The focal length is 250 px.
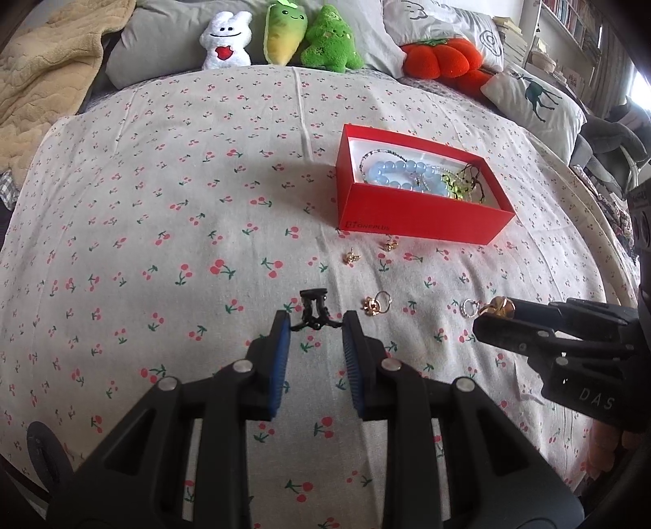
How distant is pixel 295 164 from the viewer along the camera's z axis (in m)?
0.256

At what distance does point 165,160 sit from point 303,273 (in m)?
0.215

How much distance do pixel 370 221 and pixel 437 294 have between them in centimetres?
8.5

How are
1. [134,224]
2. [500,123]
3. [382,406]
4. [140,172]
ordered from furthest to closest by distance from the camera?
[500,123] → [140,172] → [134,224] → [382,406]

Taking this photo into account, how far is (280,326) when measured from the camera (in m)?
0.106

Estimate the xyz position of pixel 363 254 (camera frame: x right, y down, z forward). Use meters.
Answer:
(0.040, -0.002, 0.206)

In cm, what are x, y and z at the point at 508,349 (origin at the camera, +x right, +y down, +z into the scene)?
(11.1, 5.3, 10.4)

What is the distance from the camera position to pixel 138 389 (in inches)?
4.48

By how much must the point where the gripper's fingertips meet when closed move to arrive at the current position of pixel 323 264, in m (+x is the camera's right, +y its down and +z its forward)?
(0.007, -0.028, 0.060)

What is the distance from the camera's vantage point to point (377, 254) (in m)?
0.207

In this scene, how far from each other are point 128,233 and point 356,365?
0.215 metres

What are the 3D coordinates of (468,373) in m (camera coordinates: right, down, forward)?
(0.118, 0.090, 0.150)

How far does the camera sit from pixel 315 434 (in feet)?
0.390

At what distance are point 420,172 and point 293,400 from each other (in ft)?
0.731

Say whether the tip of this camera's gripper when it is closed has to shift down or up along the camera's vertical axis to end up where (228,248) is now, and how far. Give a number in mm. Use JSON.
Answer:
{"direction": "up", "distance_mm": 40}

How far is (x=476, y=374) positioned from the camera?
0.149 meters

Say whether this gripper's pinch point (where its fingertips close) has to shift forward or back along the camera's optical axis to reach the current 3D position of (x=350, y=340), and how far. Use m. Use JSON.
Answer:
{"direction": "back", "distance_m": 0.030}

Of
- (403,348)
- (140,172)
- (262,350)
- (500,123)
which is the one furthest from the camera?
(500,123)

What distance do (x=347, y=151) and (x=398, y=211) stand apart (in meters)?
0.070

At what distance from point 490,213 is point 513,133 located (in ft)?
1.549

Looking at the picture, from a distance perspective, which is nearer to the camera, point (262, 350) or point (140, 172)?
point (262, 350)

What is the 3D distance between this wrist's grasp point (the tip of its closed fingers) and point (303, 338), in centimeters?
3.1

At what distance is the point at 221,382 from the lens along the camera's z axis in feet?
0.224

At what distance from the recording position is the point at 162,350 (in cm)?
13.3

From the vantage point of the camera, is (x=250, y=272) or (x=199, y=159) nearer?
(x=250, y=272)

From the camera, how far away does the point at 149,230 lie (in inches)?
7.27

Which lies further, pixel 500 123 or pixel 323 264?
pixel 500 123
